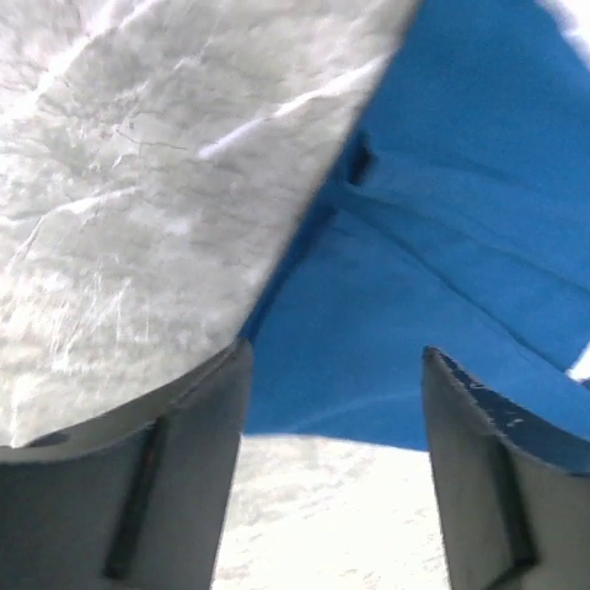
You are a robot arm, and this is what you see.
How far to go forward till I'm level with the blue cloth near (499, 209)?
a: 529 mm
b: 168 mm
c: 298 mm
d: 95 mm
Answer:
d: 95 mm
Horizontal alignment with the blue cloth requires moving which way, left or right?
a: left
b: right
Answer:
b: right
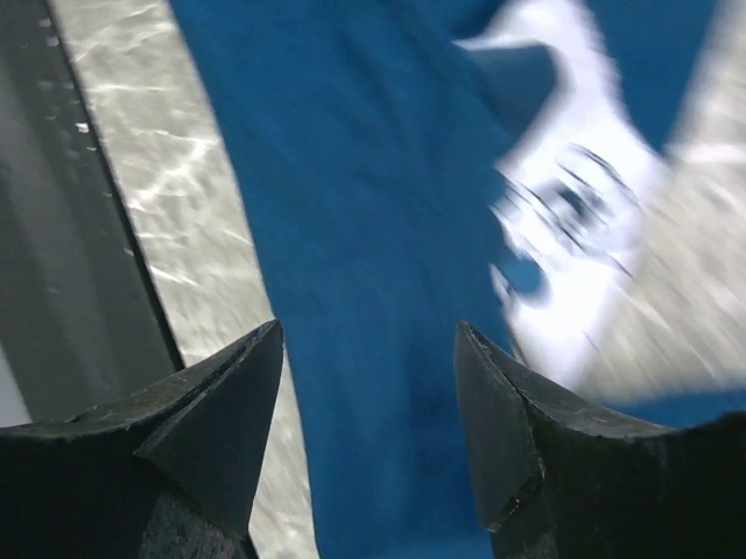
How far to go forward till I'm level with the blue cloth near (364, 131)?
a: 109 mm
b: 217 mm
Answer:
a: 109 mm
